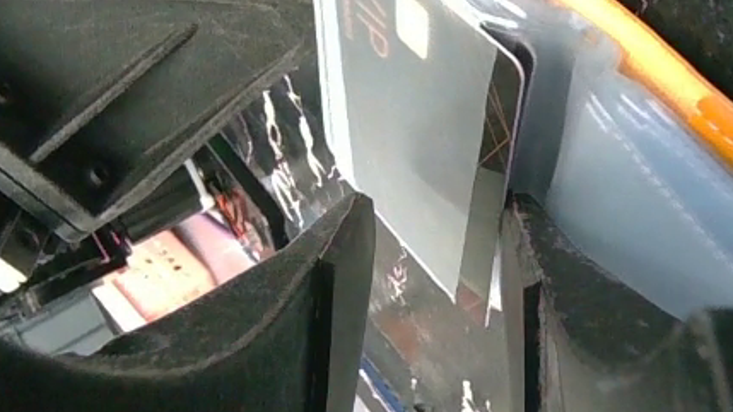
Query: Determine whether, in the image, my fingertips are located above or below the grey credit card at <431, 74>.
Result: below
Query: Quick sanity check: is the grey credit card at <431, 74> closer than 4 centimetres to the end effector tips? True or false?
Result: true
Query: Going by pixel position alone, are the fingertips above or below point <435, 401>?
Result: above
